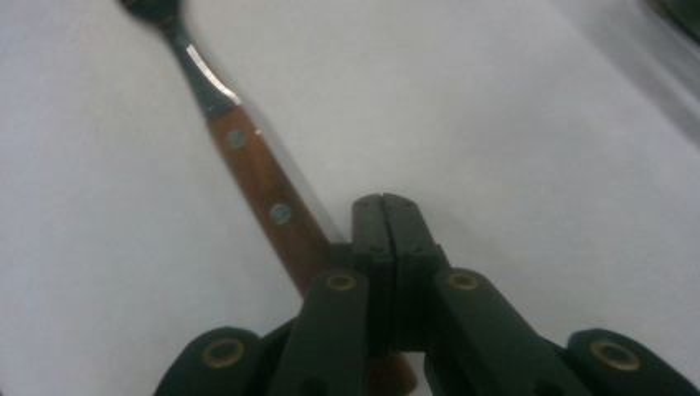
**distance camera the surface at [543, 22]
Give it in centimeters. Return JSON.**
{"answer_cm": 12.2}

**how much further is the surface at [519, 122] than the surface at [332, 278] from the cam
Give it in centimeters. Return JSON.**
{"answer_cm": 4.6}

**the depth at the surface at [58, 218]? Give it in centimeters. Return JSON.**
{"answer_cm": 11.8}

**Compute the depth of the surface at [502, 195] in camera coordinates. Give it in centimeters. Return JSON.**
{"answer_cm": 11.4}

